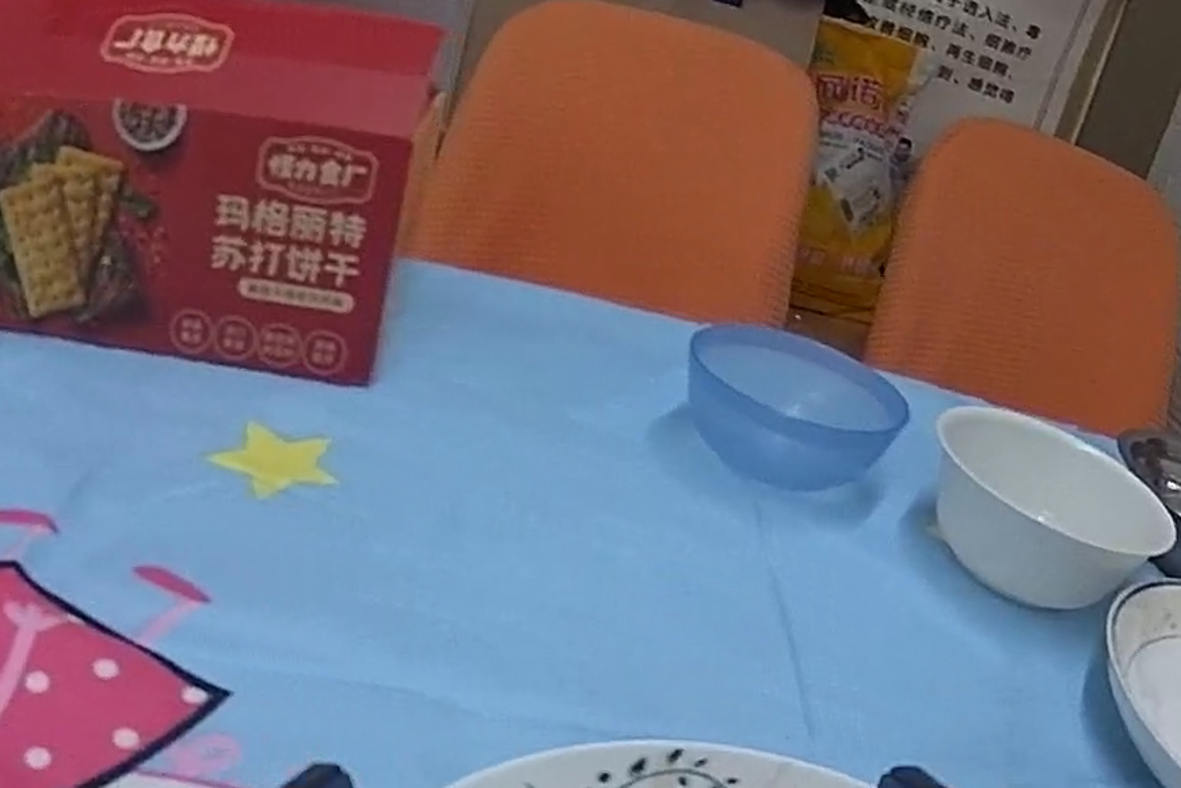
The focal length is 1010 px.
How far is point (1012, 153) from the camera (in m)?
0.957
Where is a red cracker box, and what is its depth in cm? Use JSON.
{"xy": [153, 170], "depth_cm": 34.4}
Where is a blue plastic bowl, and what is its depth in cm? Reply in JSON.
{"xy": [810, 440], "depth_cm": 39.0}
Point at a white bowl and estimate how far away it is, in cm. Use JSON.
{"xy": [1020, 544], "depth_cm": 37.1}
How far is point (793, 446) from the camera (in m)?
0.393
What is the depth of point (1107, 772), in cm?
31.8
